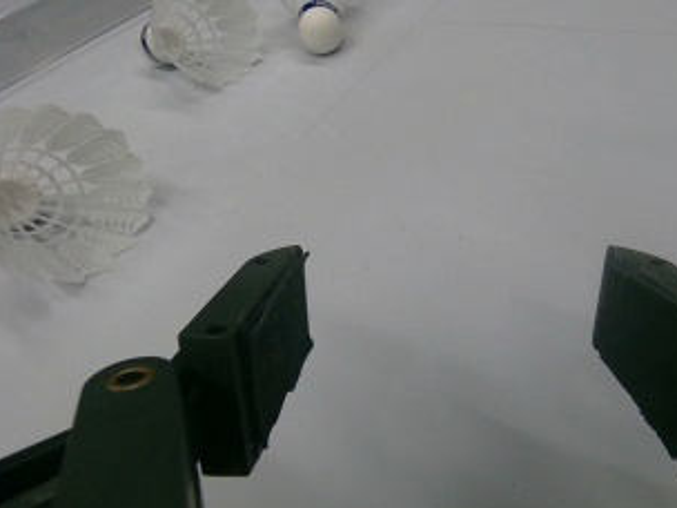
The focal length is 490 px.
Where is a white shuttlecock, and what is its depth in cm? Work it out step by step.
Position in the image: (52, 188)
Endpoints: (14, 265), (88, 116)
Size in the image = √((88 − 14)² + (265 − 116)²) = 166 px
True size ≈ 6.0 cm
Distance from the camera = focal length × true size / size in the image = 490 × 6.0 / 166 = 17.7 cm
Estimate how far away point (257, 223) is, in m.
0.195
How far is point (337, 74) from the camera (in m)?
0.273
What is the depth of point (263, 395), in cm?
7.4
